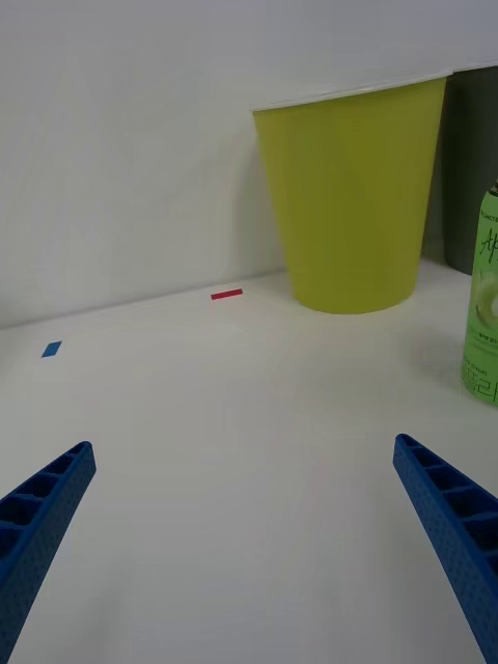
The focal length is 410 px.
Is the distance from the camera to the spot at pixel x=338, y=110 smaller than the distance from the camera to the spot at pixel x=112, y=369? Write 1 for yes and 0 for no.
1
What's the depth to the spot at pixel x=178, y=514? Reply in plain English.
Its depth is about 28.3 centimetres.
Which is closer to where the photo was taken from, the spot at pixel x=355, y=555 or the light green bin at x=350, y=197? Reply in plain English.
Pretty sure it's the spot at pixel x=355, y=555.
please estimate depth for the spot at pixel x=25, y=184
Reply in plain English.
52.7 centimetres, roughly.
